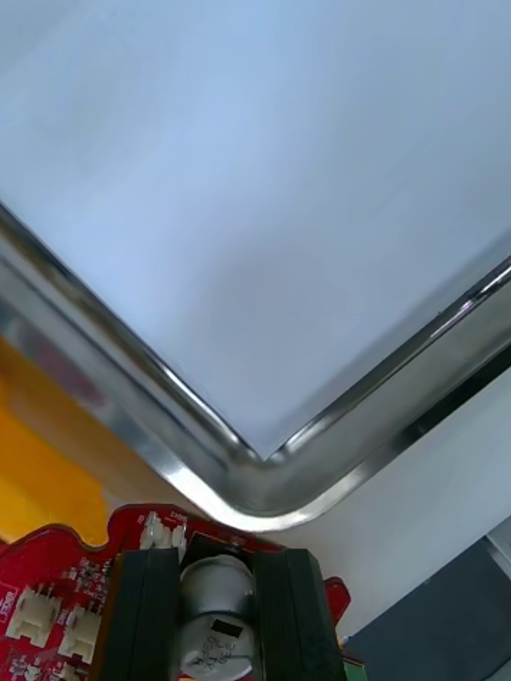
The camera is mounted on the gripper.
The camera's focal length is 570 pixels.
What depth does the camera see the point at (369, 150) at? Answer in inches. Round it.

That's 9 inches.

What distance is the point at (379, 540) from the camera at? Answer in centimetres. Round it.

The camera is 32 centimetres from the point at (379, 540).

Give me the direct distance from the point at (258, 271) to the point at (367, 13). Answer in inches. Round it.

4 inches or so.

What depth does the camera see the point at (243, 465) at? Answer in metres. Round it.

Roughly 0.26 metres from the viewpoint.

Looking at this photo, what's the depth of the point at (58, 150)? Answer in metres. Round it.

0.19 metres from the camera.

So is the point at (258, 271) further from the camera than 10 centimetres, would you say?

Yes.

